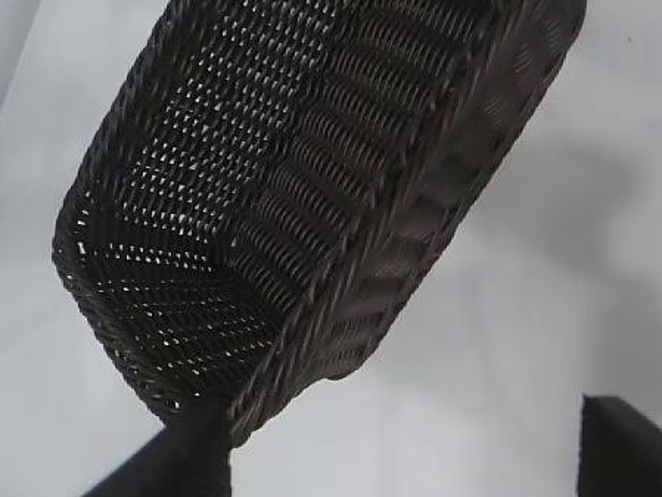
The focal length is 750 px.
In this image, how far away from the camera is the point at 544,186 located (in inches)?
13.76

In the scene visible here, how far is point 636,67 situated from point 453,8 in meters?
0.105

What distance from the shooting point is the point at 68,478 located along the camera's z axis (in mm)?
517

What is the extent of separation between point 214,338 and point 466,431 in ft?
0.432

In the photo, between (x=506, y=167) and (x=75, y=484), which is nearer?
(x=506, y=167)

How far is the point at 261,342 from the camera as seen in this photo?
390mm

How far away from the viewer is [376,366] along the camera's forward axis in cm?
38.1

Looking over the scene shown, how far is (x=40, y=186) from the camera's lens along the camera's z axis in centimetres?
63.6

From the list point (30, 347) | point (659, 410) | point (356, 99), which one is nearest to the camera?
point (659, 410)

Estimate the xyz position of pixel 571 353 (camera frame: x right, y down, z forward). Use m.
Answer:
(0.104, 0.045, 0.319)

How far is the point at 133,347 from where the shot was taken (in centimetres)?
35.4

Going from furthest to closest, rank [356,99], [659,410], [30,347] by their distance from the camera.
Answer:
[30,347], [356,99], [659,410]

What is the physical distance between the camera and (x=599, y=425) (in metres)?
0.107

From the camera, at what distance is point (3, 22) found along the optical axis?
2.388 feet

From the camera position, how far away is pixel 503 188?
0.363 metres

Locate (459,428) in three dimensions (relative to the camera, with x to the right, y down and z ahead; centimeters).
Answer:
(5.9, 8.3, 34.3)

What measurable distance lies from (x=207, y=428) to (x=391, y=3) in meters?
0.355

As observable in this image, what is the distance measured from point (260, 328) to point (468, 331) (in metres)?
0.111

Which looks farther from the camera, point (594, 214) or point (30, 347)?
point (30, 347)

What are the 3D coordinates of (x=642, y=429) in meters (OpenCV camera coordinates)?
(0.043, 0.025, 0.101)

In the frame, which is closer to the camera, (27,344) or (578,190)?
(578,190)

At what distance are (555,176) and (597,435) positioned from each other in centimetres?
25.6

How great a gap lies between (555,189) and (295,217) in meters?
0.145
